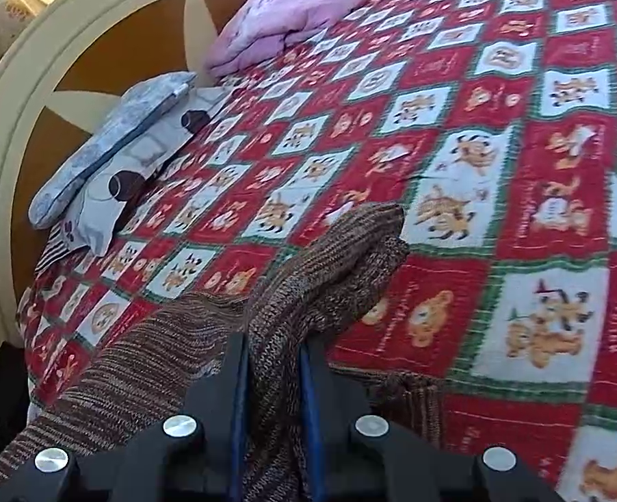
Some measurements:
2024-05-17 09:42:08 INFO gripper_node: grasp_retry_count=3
(1) Compare the depth of the surface at (282, 434) and the surface at (135, 87); which is closer to the camera?
Solution: The surface at (282, 434)
(2) is the surface at (338, 171) behind the surface at (20, 390) depth-wise
Return a boolean.
Solution: False
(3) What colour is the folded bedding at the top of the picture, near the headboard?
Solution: It is pinkish-purple.
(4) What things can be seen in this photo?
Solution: Gripper, knit garment, bed, patterned bedspread, pillows, headboard, folded bedding
(5) distance from camera to the headboard seen at (46, 92)? A rough figure will do.
Solution: Around 0.92 m
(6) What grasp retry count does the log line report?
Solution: The log line reports a grasp retry count of 3.
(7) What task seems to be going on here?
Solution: Picking up or folding clothing
